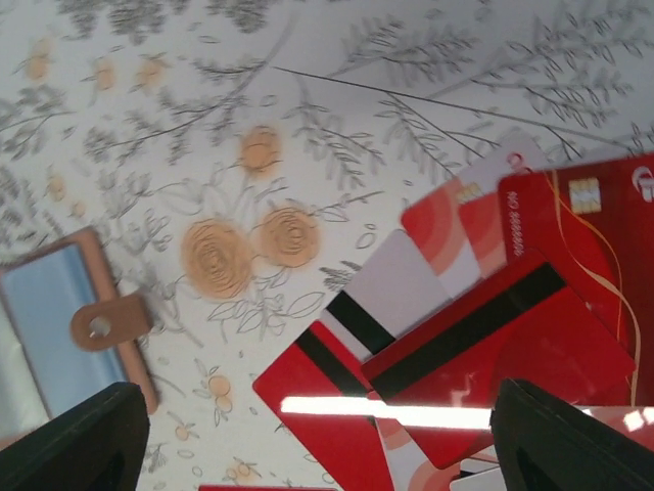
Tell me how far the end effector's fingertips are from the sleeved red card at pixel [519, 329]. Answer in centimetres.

About 9.8 centimetres

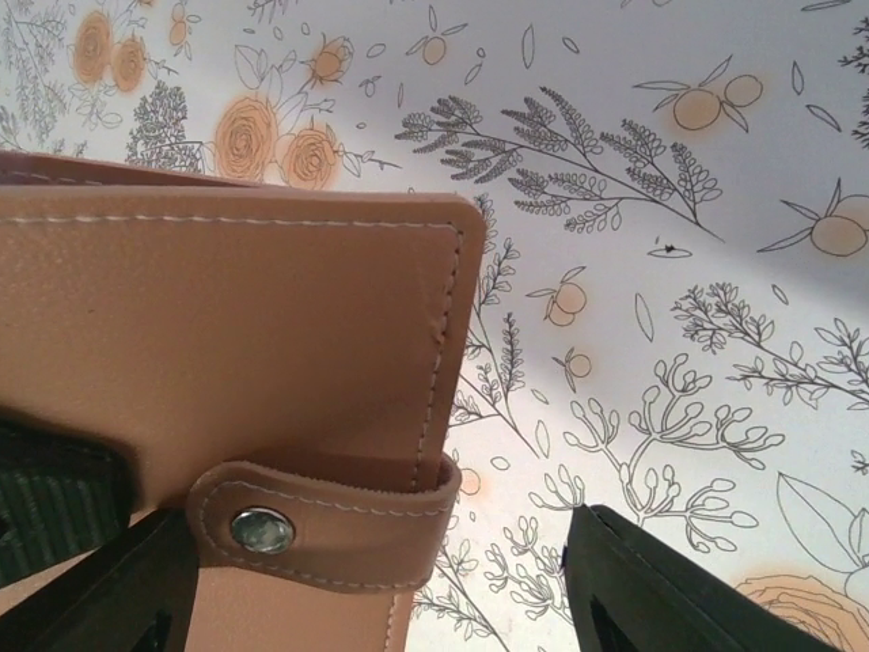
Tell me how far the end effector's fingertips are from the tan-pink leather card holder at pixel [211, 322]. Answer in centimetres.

About 4.8 centimetres

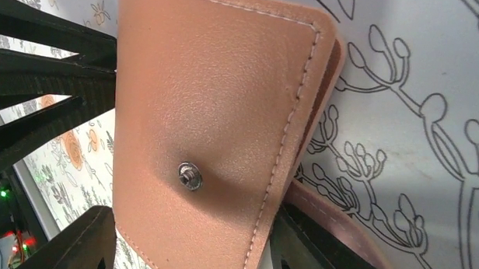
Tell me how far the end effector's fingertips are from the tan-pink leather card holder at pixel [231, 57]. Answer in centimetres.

About 4.8 centimetres

